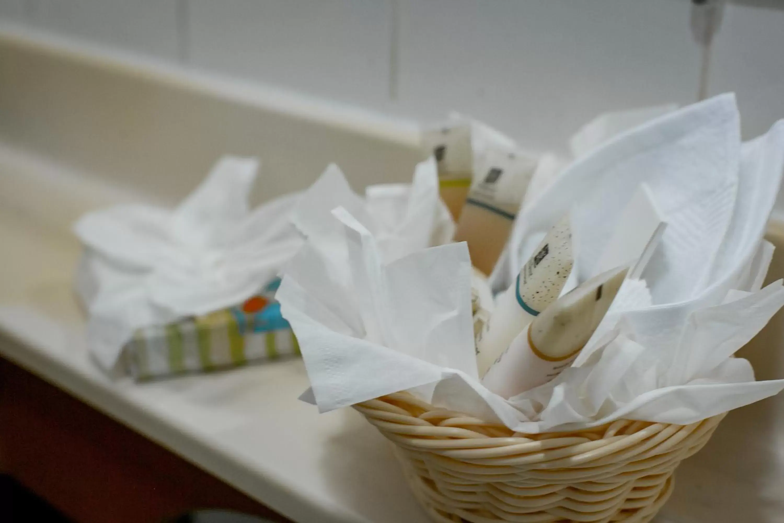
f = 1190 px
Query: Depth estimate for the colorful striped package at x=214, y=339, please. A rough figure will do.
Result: ~82 cm
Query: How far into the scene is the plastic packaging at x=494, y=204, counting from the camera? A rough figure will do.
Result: ~76 cm
